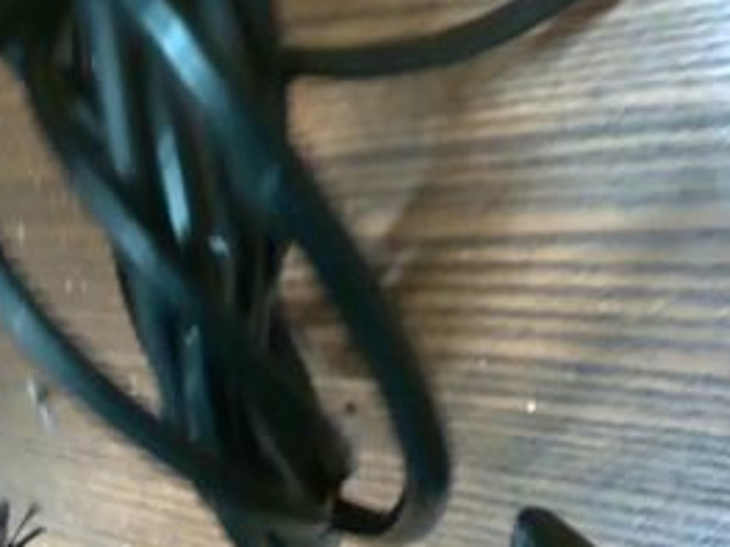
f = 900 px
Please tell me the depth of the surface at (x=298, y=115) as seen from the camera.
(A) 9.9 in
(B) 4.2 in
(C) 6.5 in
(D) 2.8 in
(C)

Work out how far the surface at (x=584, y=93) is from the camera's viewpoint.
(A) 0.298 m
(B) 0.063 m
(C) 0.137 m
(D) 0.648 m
(C)

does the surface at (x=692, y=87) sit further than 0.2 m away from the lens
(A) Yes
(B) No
(B)

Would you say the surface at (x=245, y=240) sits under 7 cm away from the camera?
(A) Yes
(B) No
(B)

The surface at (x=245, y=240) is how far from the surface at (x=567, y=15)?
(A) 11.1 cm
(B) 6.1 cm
(B)

